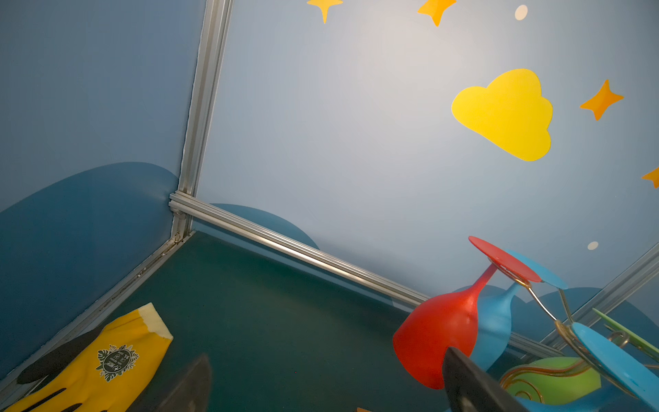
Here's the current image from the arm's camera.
(1) Give me the side offset to the yellow glove seen at 111,372, measured from the fingertips. Report lengths in mm. No need to be exact.
Solution: I'd say 258 mm left.
(2) Based on the wrist camera, what up or down move of the end effector aligns it with the yellow glove seen at 111,372 (mm)? No need to be exact.
Solution: About 183 mm down.
(3) How far must I push the gripper forward so the fingertips line up with the yellow glove seen at 111,372 (mm)? No need to be exact.
Solution: 121 mm forward.
